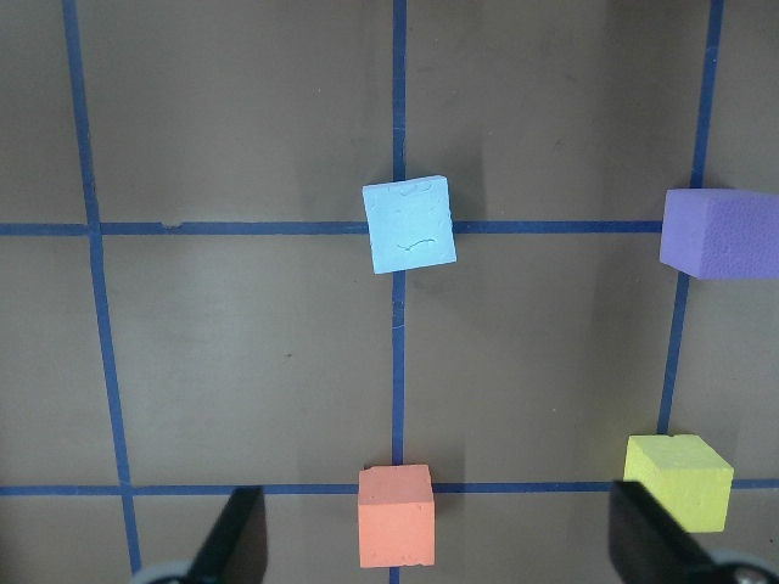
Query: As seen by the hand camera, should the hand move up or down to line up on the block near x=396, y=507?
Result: down
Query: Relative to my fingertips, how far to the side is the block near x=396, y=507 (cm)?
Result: left: 0.9cm
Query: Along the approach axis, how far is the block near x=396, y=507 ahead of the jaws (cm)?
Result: 28.3cm
